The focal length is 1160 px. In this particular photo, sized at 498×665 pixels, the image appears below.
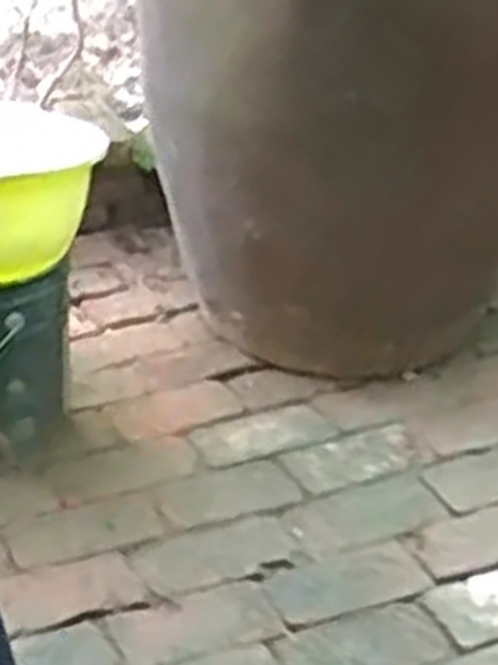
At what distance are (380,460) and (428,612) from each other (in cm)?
35.0

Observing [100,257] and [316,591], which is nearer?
[316,591]

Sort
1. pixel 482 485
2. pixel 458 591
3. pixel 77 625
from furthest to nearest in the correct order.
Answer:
pixel 482 485 > pixel 458 591 > pixel 77 625

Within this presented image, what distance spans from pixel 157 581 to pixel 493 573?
0.512 m

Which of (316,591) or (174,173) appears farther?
(174,173)

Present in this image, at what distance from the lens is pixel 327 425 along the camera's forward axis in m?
2.017

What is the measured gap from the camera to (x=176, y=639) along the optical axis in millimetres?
1555

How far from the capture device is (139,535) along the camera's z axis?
69.05 inches

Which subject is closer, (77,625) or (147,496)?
(77,625)

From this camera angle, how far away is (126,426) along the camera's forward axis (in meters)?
2.087

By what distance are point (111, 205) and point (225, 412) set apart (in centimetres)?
71.9

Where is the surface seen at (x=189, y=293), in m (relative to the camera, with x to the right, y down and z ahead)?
(-0.120, -0.076, 2.314)

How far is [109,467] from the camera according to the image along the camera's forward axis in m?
1.840

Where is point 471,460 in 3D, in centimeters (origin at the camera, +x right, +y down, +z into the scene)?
(37.8, 22.3, 202.3)

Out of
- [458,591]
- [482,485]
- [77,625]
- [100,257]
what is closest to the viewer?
[77,625]

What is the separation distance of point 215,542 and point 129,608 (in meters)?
0.195

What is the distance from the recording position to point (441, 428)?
207.7 centimetres

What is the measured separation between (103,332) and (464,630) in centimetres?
91.1

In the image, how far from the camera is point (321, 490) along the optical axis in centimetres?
190.5

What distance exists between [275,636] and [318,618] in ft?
0.238

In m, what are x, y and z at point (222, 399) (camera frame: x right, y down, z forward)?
(-0.048, 0.119, 2.047)

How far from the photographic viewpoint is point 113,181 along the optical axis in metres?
2.592

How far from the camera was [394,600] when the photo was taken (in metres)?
1.682
